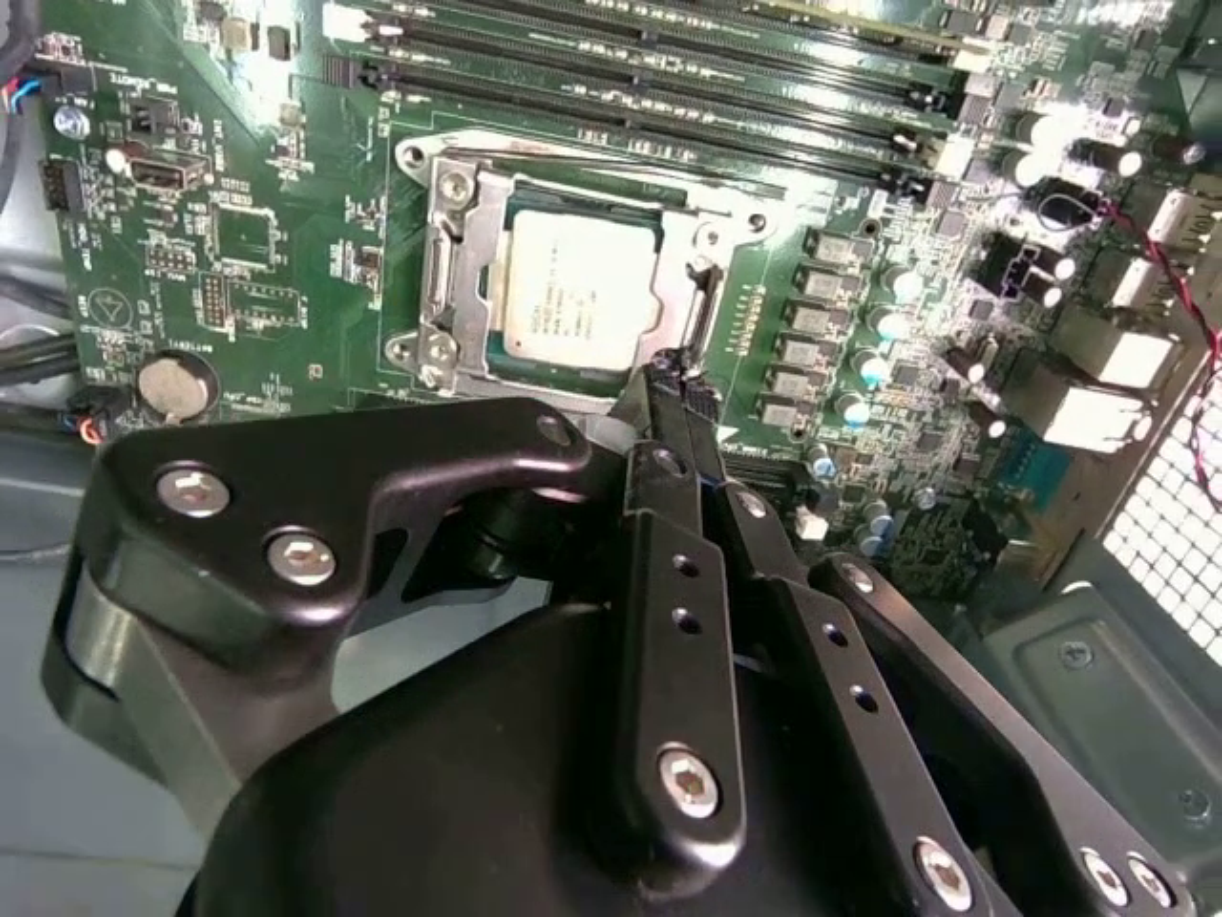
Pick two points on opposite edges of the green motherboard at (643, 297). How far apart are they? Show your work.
Actual size ≈ 30.9 cm
Edge pixels: (71, 297), (1165, 297)
Apparent size = 1165 − 71 = 1094 px
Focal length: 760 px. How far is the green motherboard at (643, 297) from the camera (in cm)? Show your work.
Depth = focal length × actual size / apparent size = 760 × 30.9 / 1094 = 21.5 cm
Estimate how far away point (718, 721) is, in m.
0.071
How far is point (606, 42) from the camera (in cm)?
18.4
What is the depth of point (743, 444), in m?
0.244
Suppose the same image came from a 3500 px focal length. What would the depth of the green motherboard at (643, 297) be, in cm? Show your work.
Depth = focal length × actual size / apparent size = 3500 × 30.9 / 1094 = 98.9 cm
